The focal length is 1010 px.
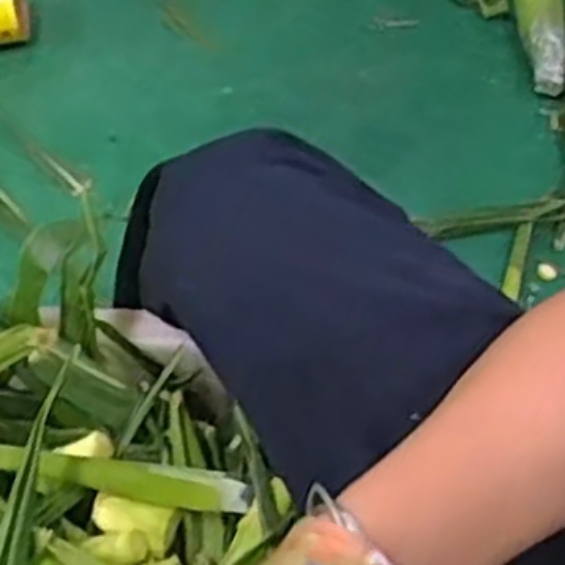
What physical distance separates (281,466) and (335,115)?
2.512ft

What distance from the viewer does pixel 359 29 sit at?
1.239 metres

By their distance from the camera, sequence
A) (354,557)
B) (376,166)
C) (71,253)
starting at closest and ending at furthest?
(354,557) < (71,253) < (376,166)

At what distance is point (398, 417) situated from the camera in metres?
0.470

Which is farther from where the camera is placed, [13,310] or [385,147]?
[385,147]

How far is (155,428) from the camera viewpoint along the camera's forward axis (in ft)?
1.941

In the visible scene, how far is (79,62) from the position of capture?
4.030 ft

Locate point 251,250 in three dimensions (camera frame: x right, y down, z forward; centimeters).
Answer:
(-1.5, -1.6, 48.4)

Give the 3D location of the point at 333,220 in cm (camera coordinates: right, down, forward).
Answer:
(2.6, -3.1, 49.9)

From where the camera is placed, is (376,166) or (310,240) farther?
(376,166)

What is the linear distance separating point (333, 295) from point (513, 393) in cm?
11.9

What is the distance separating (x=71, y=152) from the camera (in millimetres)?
1144

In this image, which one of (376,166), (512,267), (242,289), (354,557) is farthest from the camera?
(376,166)

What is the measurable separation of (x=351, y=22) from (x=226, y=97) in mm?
199

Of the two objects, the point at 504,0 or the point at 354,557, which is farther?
the point at 504,0

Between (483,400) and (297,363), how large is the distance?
11.4 centimetres

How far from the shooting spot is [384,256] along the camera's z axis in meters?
0.488

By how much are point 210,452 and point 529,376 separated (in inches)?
10.15

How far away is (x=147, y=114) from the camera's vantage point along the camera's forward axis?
116.1cm

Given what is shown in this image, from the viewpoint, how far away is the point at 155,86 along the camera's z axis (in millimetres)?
1180

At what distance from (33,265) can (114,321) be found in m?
0.065

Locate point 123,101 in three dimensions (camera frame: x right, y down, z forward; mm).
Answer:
(-184, -211, 1171)

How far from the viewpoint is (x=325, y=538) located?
1.072ft
